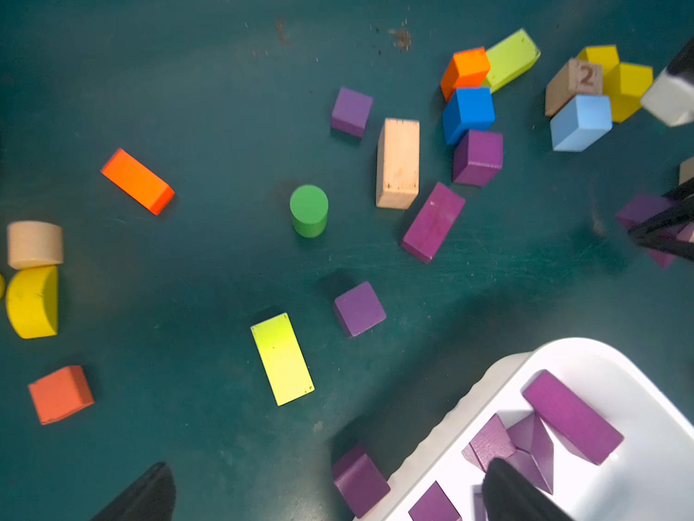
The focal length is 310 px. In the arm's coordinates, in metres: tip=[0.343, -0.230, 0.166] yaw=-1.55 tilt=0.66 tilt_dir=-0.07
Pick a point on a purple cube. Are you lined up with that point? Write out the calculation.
Purple cube: pixel (357, 481)
Going straight down, the gripper lands at: (313, 397)
Offset right in the picture ≈ 0.029 m
Offset up in the picture ≈ -0.049 m
Picture right, in the arm's axes = (cos(yaw), sin(yaw)) = (cos(-1.55), sin(-1.55)) = (0.021, -1.000)
Picture up, in the arm's axes = (-sin(yaw), cos(yaw)) = (1.000, 0.021)
Move = offset right · picture right + offset up · picture up = 0.029 · (0.021, -1.000) + (-0.049) · (1.000, 0.021) = (-0.048, -0.030) m
Goal = tip + move = (0.343, -0.230) + (-0.048, -0.030) = (0.295, -0.260) m
Length of the move = √((-0.048)² + (-0.030)²) = 0.057 m
Lined up (within 0.02 m)? 0.057 ≥ 0.02, so no
